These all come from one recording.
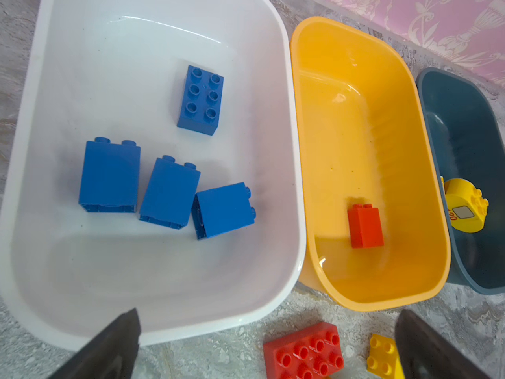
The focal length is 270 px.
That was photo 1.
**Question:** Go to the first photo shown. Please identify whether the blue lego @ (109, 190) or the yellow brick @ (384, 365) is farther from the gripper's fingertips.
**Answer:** yellow brick

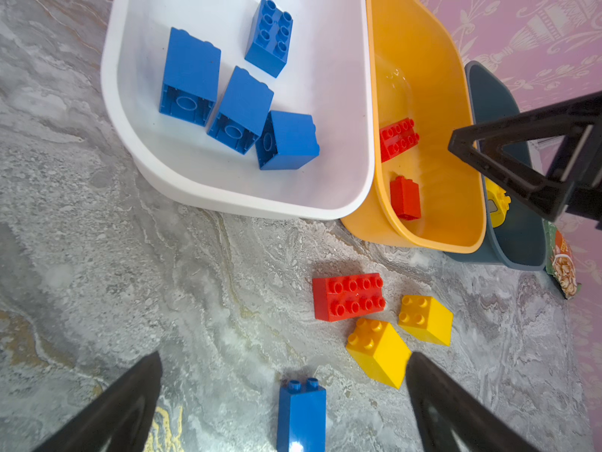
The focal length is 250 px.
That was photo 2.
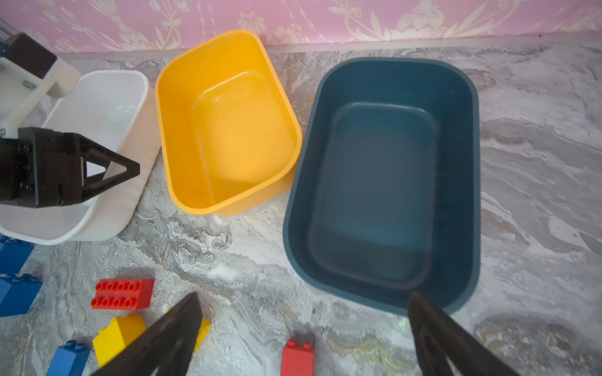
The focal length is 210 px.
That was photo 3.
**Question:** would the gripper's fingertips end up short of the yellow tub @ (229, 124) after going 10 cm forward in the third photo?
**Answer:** Yes.

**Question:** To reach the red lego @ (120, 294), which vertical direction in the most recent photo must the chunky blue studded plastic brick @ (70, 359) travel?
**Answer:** up

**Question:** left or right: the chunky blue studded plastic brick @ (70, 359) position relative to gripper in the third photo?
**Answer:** left

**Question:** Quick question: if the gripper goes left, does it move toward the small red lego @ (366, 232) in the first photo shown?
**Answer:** No.

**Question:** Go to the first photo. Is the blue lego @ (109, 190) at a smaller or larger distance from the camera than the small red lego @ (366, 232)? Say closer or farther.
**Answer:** closer

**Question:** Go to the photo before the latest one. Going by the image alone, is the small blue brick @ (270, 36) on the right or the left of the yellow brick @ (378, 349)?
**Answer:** left

